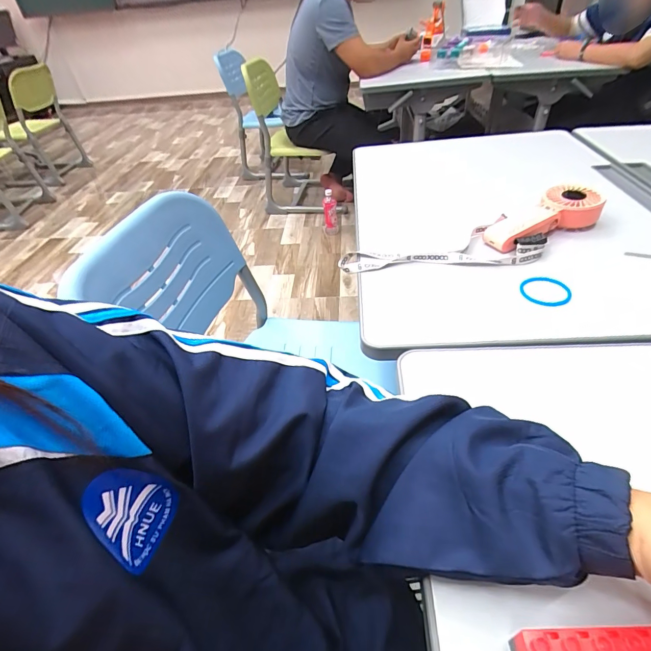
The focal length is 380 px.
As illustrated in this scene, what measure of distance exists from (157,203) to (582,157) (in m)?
0.970

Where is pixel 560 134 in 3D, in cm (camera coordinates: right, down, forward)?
(54.0, -43.9, 87.5)

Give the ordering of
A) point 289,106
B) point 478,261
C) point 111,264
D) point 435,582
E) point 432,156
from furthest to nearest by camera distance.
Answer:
point 289,106 → point 432,156 → point 111,264 → point 478,261 → point 435,582

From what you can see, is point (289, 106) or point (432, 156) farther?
point (289, 106)

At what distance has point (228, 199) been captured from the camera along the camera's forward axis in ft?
7.380

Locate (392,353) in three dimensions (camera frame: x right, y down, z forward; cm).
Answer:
(7.4, 3.1, 42.0)

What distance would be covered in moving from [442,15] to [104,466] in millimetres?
2341

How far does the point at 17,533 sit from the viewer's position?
7.22 inches

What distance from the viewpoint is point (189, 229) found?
0.687 m

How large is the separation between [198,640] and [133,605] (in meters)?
0.061

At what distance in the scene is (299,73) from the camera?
65.07 inches

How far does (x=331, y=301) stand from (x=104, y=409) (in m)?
1.264

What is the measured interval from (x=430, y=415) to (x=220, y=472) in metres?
0.156

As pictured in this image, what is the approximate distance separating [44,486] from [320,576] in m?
0.275

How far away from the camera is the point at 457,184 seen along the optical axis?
41.34 inches

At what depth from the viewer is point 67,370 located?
0.718ft

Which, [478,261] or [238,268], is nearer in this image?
[478,261]

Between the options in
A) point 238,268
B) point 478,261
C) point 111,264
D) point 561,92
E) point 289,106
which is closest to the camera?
point 478,261

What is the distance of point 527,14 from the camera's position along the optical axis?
1588mm

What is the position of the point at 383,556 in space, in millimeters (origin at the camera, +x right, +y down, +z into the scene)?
(38, 151, 249)

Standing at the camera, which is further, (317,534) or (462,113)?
(462,113)

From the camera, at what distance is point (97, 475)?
23.7 centimetres

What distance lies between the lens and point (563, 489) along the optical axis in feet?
0.729
